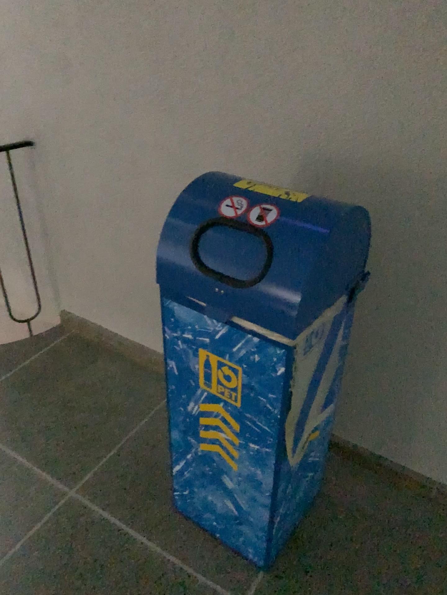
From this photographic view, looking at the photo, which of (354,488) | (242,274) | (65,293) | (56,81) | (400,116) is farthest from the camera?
(65,293)

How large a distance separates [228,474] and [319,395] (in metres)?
0.33

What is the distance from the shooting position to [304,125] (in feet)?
4.50

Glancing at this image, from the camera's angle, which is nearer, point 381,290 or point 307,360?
point 307,360

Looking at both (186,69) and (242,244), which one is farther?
(186,69)

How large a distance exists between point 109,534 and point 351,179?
1311 millimetres

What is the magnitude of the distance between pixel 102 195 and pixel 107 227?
0.14m

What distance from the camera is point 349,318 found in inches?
50.8

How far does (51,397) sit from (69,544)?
68cm

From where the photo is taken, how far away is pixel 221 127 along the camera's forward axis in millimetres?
1524

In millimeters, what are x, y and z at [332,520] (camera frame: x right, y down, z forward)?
(361, 752, 1618)

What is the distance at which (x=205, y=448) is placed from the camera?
138 cm

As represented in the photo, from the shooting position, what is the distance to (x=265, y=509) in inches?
52.2

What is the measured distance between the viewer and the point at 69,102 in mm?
1835

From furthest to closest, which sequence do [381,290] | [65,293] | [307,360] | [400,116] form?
[65,293]
[381,290]
[400,116]
[307,360]

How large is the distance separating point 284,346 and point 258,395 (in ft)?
0.56

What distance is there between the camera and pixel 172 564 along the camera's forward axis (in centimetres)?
148

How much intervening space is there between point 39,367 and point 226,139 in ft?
4.45

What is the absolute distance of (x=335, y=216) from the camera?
101cm

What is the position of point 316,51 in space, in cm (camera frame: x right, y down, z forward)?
(24, -61, 126)

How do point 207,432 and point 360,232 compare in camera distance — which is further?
point 207,432

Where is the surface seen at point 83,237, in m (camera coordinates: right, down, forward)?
(-0.60, -0.24, 2.15)

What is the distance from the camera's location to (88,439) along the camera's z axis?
1881mm
